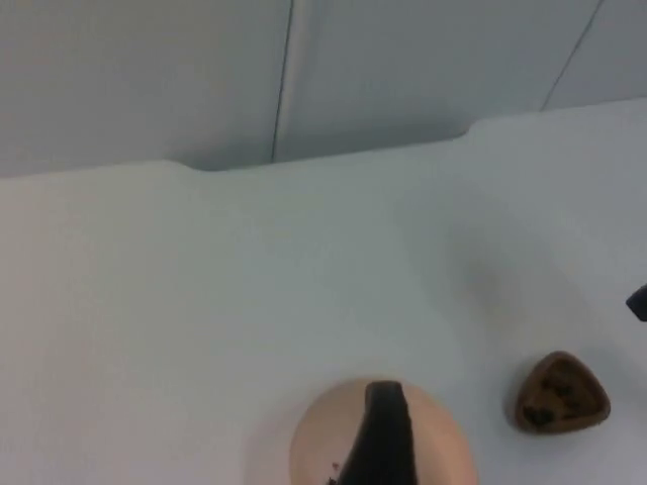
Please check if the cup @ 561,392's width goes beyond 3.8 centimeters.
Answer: yes
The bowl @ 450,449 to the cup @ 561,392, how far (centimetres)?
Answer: 16.8
